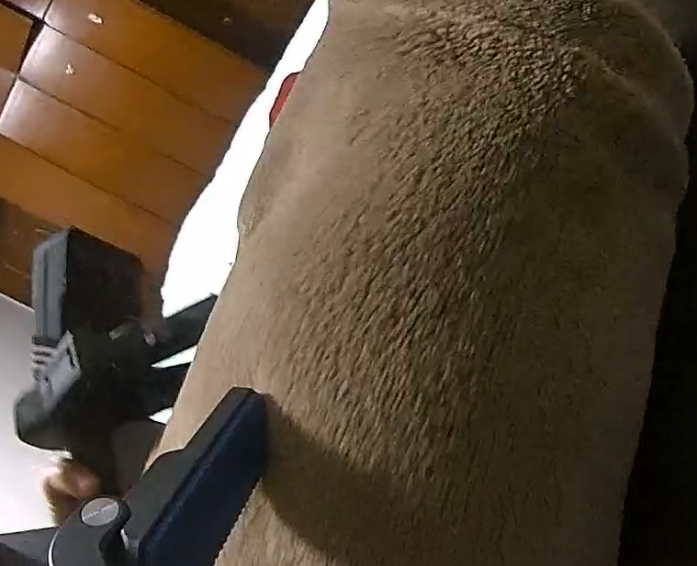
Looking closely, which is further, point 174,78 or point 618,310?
point 174,78

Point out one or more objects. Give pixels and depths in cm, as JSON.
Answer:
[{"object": "wooden wardrobe", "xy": [92, 102], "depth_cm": 319.2}]

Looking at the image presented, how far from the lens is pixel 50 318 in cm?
31.3

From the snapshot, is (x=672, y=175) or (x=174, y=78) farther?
(x=174, y=78)

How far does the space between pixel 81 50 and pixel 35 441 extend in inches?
137.12

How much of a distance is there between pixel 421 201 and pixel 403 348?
1.07 inches

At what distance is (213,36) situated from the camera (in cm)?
383.0

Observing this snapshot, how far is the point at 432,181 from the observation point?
104 millimetres

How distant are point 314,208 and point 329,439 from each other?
0.047 metres

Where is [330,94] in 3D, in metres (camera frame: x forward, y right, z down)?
(0.131, -0.006, -0.045)

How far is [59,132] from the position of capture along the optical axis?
126.62 inches

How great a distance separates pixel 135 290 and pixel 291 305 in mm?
288

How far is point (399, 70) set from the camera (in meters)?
0.115

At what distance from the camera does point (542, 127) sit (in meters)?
0.102

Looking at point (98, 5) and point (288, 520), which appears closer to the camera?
point (288, 520)

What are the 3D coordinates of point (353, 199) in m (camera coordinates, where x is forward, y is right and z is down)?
(0.111, 0.001, -0.016)

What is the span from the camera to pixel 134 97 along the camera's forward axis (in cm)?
324.0

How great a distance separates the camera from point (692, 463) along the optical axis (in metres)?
0.115
